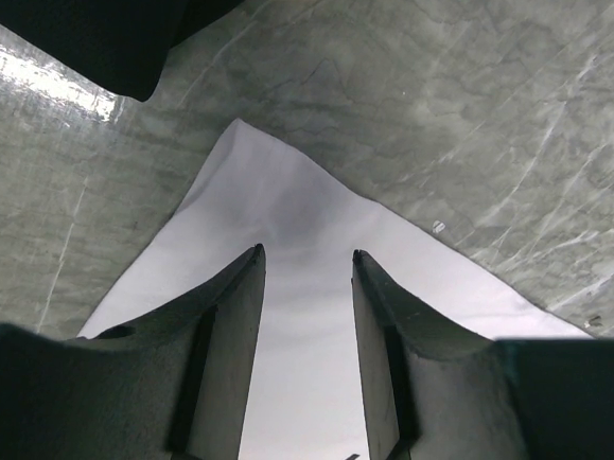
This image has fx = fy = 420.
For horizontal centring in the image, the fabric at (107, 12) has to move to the right.
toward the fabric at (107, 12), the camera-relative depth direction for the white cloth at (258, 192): closer
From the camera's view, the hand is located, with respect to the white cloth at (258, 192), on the right.
